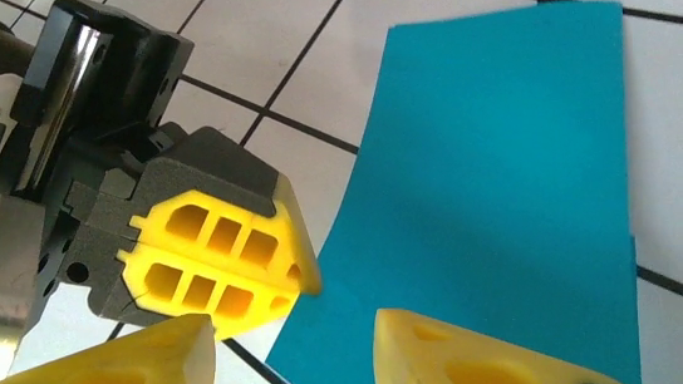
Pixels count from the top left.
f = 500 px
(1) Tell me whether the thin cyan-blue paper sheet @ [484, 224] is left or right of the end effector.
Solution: Pretty sure it's right.
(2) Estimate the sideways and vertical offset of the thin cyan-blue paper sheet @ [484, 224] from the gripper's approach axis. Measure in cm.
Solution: It's 7.5 cm right and 3.5 cm down in the gripper's frame.
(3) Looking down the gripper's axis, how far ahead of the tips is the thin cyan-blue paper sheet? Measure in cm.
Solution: 8.9 cm or so.
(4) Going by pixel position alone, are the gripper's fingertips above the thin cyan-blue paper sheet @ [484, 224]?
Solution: No.
